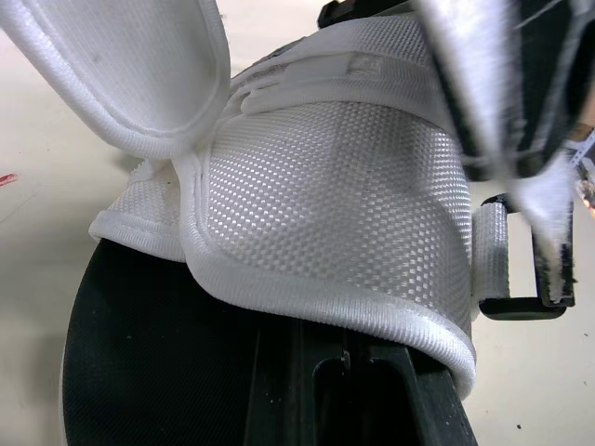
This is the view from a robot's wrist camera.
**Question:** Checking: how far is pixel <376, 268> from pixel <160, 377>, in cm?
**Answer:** That's roughly 5.8 cm.

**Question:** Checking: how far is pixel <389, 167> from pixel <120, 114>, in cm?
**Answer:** That's roughly 5.4 cm.

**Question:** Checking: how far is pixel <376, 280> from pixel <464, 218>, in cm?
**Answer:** That's roughly 3.0 cm.

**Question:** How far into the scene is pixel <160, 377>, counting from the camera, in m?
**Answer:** It's 0.085 m away.

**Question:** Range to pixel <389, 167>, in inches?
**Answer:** Pixel <389, 167> sits about 2.9 in away.

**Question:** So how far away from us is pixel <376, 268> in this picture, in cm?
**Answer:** The depth is 6.2 cm.

